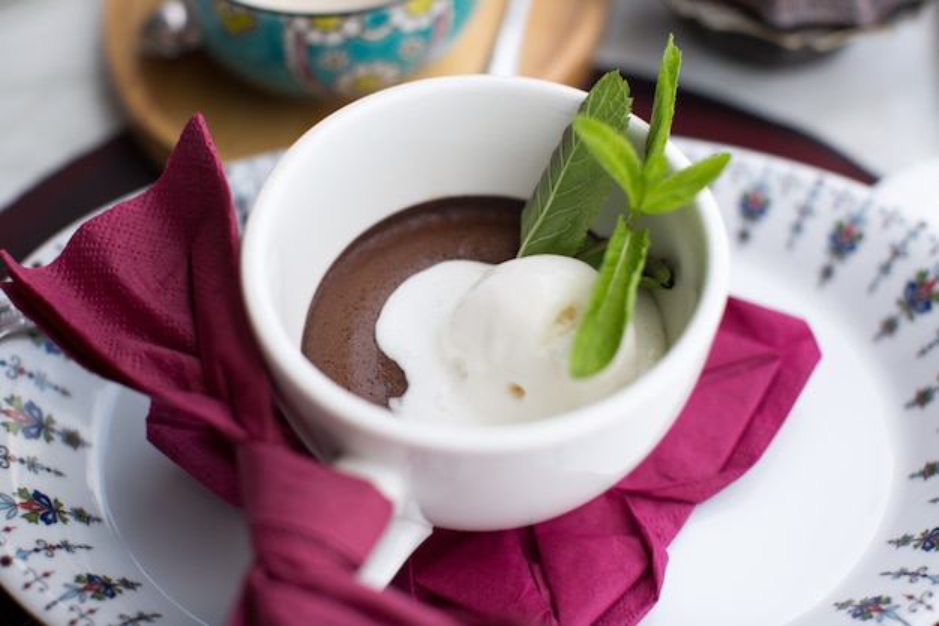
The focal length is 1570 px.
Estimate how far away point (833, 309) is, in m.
0.379
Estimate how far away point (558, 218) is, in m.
0.332
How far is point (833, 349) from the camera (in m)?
0.370
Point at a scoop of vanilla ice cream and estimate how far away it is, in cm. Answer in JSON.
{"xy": [503, 340], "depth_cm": 30.8}
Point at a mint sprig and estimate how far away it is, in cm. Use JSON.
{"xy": [642, 201], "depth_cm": 30.9}
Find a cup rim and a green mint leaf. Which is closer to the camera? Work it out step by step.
Cup rim: pixel (452, 431), depth ≈ 27.9 cm
Green mint leaf: pixel (573, 179), depth ≈ 32.8 cm
Comparison: 27.9 < 32.8
Closer to the camera: cup rim
